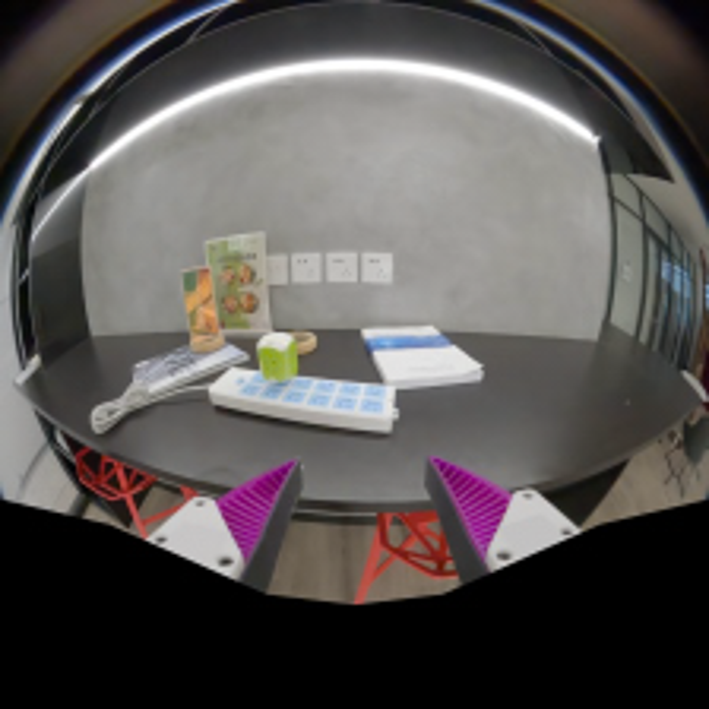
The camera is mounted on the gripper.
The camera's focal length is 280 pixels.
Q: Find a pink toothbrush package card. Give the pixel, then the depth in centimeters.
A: Not in view.
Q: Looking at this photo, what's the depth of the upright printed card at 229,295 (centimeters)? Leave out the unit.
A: 76.7
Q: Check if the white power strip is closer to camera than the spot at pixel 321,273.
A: Yes.
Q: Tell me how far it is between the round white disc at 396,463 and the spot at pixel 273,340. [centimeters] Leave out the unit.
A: No round white disc visible.
